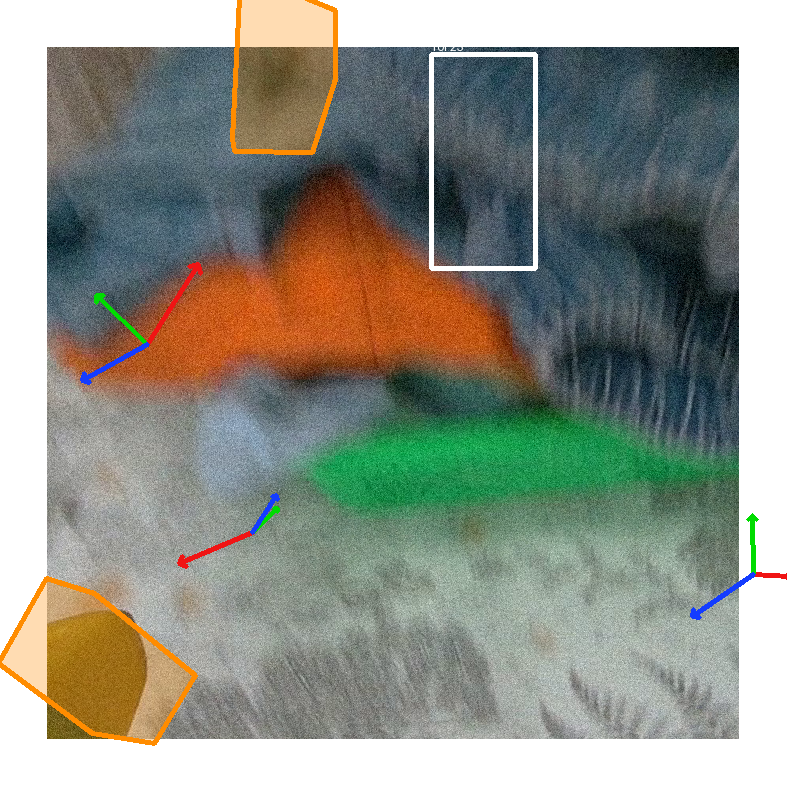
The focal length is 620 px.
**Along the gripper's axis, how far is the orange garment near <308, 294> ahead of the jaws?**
~6.3in

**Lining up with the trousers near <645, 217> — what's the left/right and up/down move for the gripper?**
2.6in to the right, 1.6in up

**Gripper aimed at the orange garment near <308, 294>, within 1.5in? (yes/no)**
No

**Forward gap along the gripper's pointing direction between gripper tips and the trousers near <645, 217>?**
~5.5in

